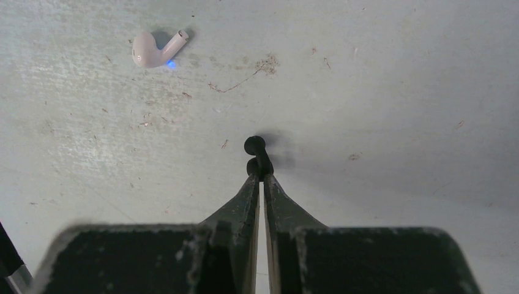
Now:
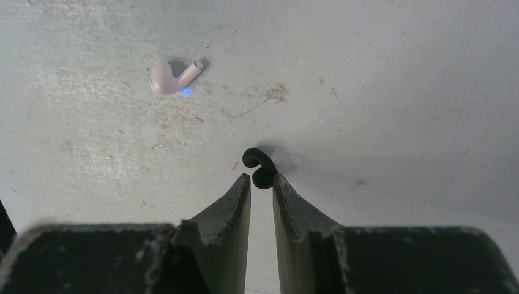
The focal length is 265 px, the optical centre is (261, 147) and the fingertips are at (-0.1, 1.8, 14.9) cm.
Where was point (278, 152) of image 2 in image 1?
[268, 129]
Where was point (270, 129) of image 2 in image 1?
[260, 104]
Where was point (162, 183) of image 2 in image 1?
[150, 164]
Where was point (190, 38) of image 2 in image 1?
[174, 6]
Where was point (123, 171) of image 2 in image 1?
[108, 153]
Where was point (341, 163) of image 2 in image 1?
[333, 139]
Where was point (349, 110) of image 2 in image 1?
[342, 81]
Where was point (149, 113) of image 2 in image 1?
[132, 89]
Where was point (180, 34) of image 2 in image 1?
[163, 2]
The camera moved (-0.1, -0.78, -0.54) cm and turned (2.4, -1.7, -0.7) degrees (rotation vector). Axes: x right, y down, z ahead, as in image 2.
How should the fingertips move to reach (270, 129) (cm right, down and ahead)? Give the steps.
In image 1: (260, 104)
Lens distortion: small
With the camera's turn undone = (260, 104) rotated by (-2.4, 1.7, 0.7) degrees = (268, 115)
Shift in y = 115 − 129 = -14 px
Pixels from centre = 115 − 147 = -32 px
Depth = (focal length × move down − pixels from centre × move ahead) ÷ shift = (265 × (-0.78) − (-32) × (-0.54)) ÷ (-14) = (-206.7 − 17.28) ÷ (-14) = -223.98 ÷ (-14) = 16.0 cm
Right of the camera = (x − centre x) × depth ÷ focal length = (270 − 261) × 16.0 ÷ 265 = 0.5 cm
Down from the camera = (y − centre y) × depth ÷ focal length = (129 − 147) × 16.0 ÷ 265 = -1.1 cm
Offset = (right, down, depth) − fingertips = (0.5, -1.1, 16.0) − (-0.1, 1.8, 14.9) = (0.6, -2.9, 1.1) cm
Between the fingers? no
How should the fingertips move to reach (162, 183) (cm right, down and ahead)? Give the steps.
In image 1: (150, 164)
Lens distortion: small
With the camera's turn undone = (150, 164) rotated by (-2.4, 1.7, 0.7) degrees = (159, 174)
Shift in y = 174 − 183 = -9 px, too small to triangulate
Depth by eye ≈ 19.5 cm
Right of the camera = (x − centre x) × depth ÷ focal length = (162 − 261) × 19.5 ÷ 265 = -7.3 cm
Down from the camera = (y − centre y) × depth ÷ focal length = (183 − 147) × 19.5 ÷ 265 = 2.6 cm
Offset = (right, down, depth) − fingertips = (-7.3, 2.6, 19.5) − (-0.1, 1.8, 14.9) = (-7.2, 0.8, 4.6) cm
Between the fingers? no
